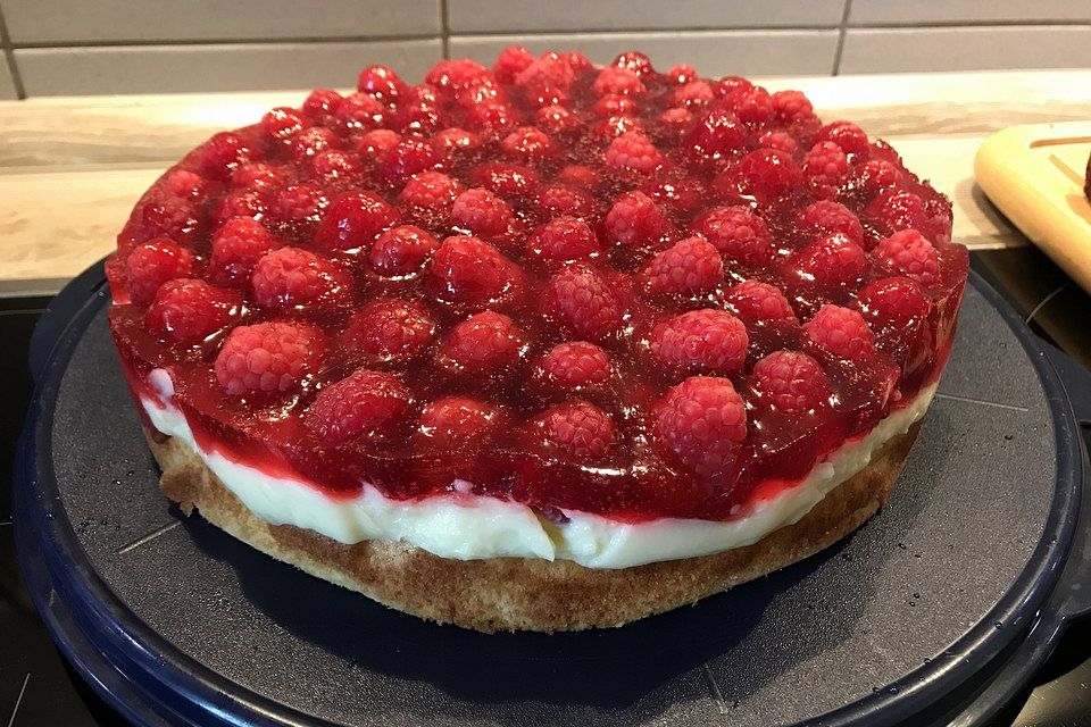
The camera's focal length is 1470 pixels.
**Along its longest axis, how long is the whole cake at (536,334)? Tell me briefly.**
Lengthwise, the whole cake at (536,334) comes in at around 10.1 inches.

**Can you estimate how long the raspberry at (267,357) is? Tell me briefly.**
A ruler laid along the raspberry at (267,357) would read about 1.3 inches.

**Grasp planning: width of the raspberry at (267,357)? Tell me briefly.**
The raspberry at (267,357) measures 0.8 inches across.

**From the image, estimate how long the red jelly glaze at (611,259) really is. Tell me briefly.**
From one end to the other, the red jelly glaze at (611,259) is roughly 10.7 inches.

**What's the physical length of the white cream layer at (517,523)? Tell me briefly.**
Measured along its longest side, the white cream layer at (517,523) is about 8.6 inches.

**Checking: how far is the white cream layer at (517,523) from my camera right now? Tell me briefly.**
The camera is separated from the white cream layer at (517,523) by 16.3 inches.

